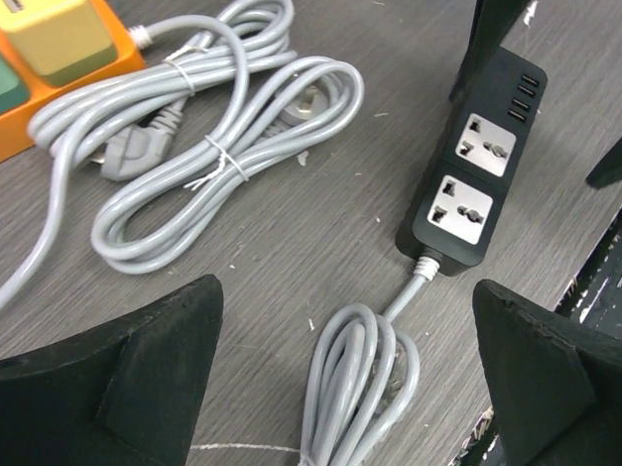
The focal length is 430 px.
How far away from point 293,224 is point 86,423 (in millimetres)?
197

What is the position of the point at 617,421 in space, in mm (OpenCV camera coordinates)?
(49, 30, 63)

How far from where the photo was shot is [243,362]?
0.245m

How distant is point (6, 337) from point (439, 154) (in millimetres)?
262

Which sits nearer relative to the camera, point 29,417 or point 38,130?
point 29,417

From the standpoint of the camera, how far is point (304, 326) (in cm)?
25.3

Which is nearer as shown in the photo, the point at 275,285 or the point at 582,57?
the point at 275,285

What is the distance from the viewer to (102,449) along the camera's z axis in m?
0.082

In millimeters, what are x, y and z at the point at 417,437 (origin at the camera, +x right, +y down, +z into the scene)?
(62, 119, 242)

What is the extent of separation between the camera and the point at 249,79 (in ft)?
0.915

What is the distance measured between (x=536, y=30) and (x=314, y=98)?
0.212 metres

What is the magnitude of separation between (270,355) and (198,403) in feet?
0.386

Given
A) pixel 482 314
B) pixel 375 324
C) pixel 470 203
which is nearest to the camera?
pixel 482 314

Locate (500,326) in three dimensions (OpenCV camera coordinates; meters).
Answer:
(0.054, 0.026, 0.116)

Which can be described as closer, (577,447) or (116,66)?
(577,447)

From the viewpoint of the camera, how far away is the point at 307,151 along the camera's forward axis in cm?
28.2

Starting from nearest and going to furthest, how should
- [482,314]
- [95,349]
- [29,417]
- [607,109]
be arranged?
[29,417], [95,349], [482,314], [607,109]

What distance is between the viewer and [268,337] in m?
0.249

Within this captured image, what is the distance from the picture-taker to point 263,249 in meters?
0.263

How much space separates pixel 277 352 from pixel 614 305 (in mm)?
230

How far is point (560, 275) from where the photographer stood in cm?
27.6

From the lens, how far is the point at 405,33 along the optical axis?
316 mm

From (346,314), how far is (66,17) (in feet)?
0.656
